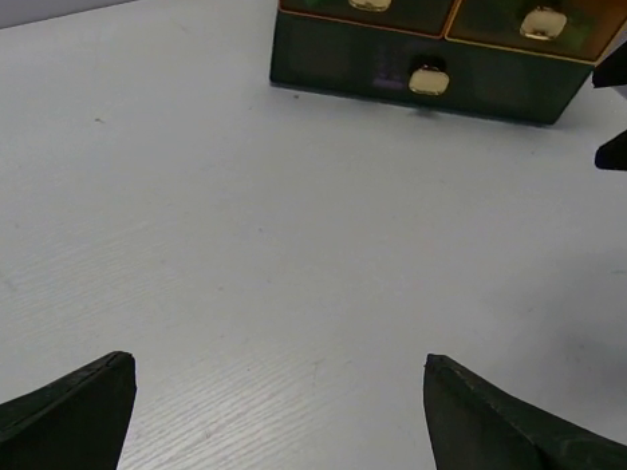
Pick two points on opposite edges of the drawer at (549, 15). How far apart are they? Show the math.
True size ≈ 15.4 cm
Opposite edges: (461, 0), (622, 28)
Size in the image = √((622 − 461)² + (28 − 0)²) = 163 px
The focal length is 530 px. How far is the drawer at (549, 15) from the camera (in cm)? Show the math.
Distance = focal length × true size ÷ size in the image = 530 × 15.4 ÷ 163 = 50.1 cm
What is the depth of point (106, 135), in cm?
49.9
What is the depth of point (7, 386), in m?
0.373
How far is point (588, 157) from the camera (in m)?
0.584
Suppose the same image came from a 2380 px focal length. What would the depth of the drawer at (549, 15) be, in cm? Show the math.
Distance = focal length × true size ÷ size in the image = 2380 × 15.4 ÷ 163 = 224.9 cm
